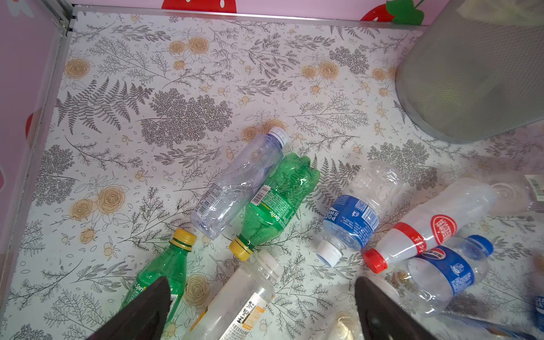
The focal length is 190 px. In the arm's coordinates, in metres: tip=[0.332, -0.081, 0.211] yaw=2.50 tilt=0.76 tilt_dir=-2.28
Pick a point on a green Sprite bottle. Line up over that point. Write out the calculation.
Green Sprite bottle: at (271, 209)
Where the gripper would land: (253, 255)
Error right in the image: about 0.020 m
Error up in the image: about 0.057 m
Image right, in the arm's axes = (cos(yaw), sin(yaw)) = (cos(2.50), sin(2.50)) = (-0.801, 0.598)
Image up, in the arm's axes = (-sin(yaw), cos(yaw)) = (-0.598, -0.801)
Move = error right * image right + error up * image up = 0.020 * (-0.801, 0.598) + 0.057 * (-0.598, -0.801) = (-0.050, -0.034) m
Target = tip + move = (0.332, -0.081) + (-0.050, -0.034) = (0.282, -0.115) m
Length of the move = sqrt((-0.050)^2 + (-0.034)^2) = 0.060 m
Lined up already (within 0.02 m)? 0.060 >= 0.02, so no
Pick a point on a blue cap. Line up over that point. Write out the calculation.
Blue cap: at (478, 240)
Where the gripper would land: (253, 255)
Error right in the image: about 0.342 m
Error up in the image: about 0.021 m
Image right, in the arm's axes = (cos(yaw), sin(yaw)) = (cos(2.50), sin(2.50)) = (-0.801, 0.598)
Image up, in the arm's axes = (-sin(yaw), cos(yaw)) = (-0.598, -0.801)
Move = error right * image right + error up * image up = 0.342 * (-0.801, 0.598) + 0.021 * (-0.598, -0.801) = (-0.287, 0.188) m
Target = tip + move = (0.332, -0.081) + (-0.287, 0.188) = (0.045, 0.107) m
Length of the move = sqrt((-0.287)^2 + 0.188^2) = 0.343 m
Lined up already (within 0.02 m)? 0.343 >= 0.02, so no
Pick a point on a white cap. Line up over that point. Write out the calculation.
White cap: at (329, 254)
Where the gripper would land: (253, 255)
Error right in the image: about 0.101 m
Error up in the image: about 0.004 m
Image right, in the arm's axes = (cos(yaw), sin(yaw)) = (cos(2.50), sin(2.50)) = (-0.801, 0.598)
Image up, in the arm's axes = (-sin(yaw), cos(yaw)) = (-0.598, -0.801)
Move = error right * image right + error up * image up = 0.101 * (-0.801, 0.598) + 0.004 * (-0.598, -0.801) = (-0.083, 0.057) m
Target = tip + move = (0.332, -0.081) + (-0.083, 0.057) = (0.249, -0.024) m
Length of the move = sqrt((-0.083)^2 + 0.057^2) = 0.101 m
Lined up already (within 0.02 m)? 0.101 >= 0.02, so no
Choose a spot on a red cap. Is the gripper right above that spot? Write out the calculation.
Red cap: at (373, 257)
Where the gripper would land: (253, 255)
Error right in the image: about 0.175 m
Error up in the image: about -0.003 m
Image right, in the arm's axes = (cos(yaw), sin(yaw)) = (cos(2.50), sin(2.50)) = (-0.801, 0.598)
Image up, in the arm's axes = (-sin(yaw), cos(yaw)) = (-0.598, -0.801)
Move = error right * image right + error up * image up = 0.175 * (-0.801, 0.598) + (-0.003) * (-0.598, -0.801) = (-0.138, 0.107) m
Target = tip + move = (0.332, -0.081) + (-0.138, 0.107) = (0.194, 0.026) m
Length of the move = sqrt((-0.138)^2 + 0.107^2) = 0.175 m
Lined up (within 0.02 m)? 0.175 >= 0.02, so no
